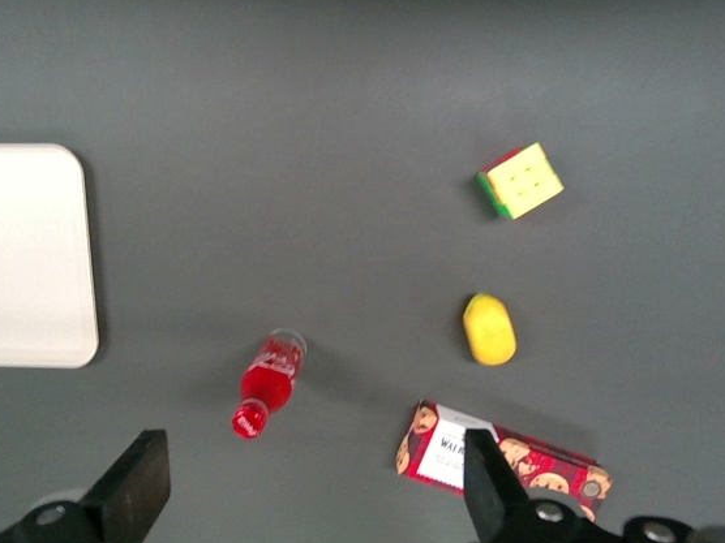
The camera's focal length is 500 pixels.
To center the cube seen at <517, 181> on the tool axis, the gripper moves 18.6 centimetres to the right and 9.3 centimetres up.
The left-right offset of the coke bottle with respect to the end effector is 6.4 centimetres to the left.
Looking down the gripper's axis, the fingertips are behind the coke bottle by 32.1 centimetres.
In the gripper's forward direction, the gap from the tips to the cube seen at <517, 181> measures 37.4 centimetres.
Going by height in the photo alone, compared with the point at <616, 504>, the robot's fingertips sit higher.
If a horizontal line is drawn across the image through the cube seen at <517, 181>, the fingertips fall below it.
